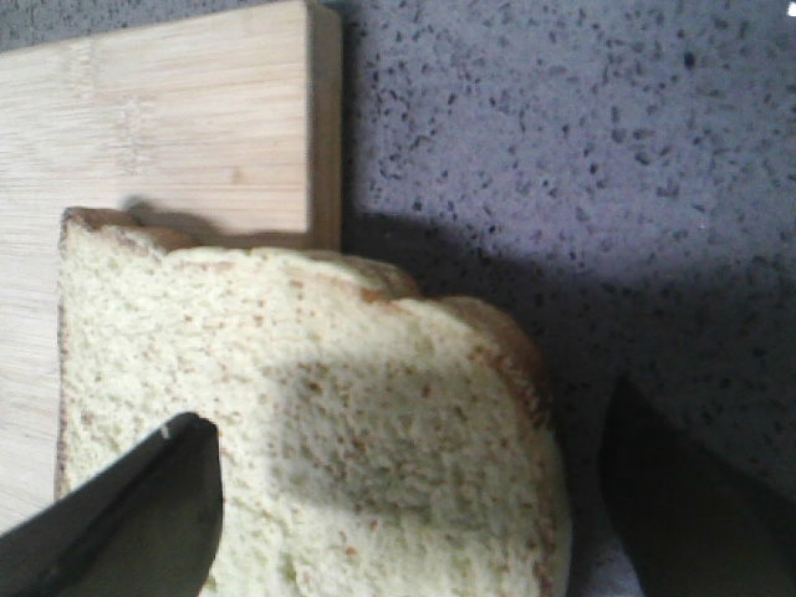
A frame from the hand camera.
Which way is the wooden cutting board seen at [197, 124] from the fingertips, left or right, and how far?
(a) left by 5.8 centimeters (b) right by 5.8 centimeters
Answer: a
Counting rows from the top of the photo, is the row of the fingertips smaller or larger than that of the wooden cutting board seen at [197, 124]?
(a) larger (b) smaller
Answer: a
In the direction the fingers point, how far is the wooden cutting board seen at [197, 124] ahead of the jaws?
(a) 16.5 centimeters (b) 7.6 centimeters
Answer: b
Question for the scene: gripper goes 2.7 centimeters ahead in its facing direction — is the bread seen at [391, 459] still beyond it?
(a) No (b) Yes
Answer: a
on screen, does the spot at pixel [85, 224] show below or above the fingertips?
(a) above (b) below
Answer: a
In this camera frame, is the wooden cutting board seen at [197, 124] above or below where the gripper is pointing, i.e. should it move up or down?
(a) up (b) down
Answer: a
